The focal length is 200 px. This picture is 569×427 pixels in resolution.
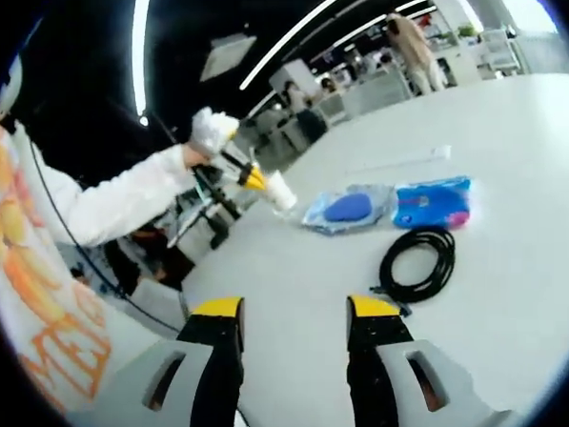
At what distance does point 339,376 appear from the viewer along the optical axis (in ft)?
0.535

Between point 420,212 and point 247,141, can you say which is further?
point 247,141

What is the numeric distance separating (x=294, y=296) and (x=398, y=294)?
0.172 metres

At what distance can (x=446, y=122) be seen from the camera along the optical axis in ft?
1.265

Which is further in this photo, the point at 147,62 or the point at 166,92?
the point at 166,92

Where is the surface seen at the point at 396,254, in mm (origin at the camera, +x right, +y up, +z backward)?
(151, -56, -239)

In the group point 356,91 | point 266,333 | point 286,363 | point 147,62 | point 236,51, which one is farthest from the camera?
point 236,51

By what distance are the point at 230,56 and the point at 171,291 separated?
357.8 cm

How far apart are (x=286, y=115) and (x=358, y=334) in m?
4.803

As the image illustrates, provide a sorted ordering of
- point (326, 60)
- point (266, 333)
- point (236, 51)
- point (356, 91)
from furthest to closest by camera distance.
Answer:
point (326, 60) > point (236, 51) > point (356, 91) > point (266, 333)

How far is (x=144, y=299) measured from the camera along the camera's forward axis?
0.469 metres

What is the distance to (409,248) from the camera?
240 millimetres

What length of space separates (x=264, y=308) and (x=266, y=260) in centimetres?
14.0

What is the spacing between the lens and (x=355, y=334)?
71mm

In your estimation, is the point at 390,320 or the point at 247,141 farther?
the point at 247,141

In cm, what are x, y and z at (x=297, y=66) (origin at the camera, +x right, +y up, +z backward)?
(25.7, 308.0, -341.4)

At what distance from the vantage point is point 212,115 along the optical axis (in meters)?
0.296

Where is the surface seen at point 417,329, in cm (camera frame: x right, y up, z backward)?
(13.8, -12.4, -15.2)

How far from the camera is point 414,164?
368 mm

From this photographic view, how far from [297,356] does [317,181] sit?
1.694 feet

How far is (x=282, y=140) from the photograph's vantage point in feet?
15.057

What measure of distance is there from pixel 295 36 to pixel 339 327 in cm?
472.0

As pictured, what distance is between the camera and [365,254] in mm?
288
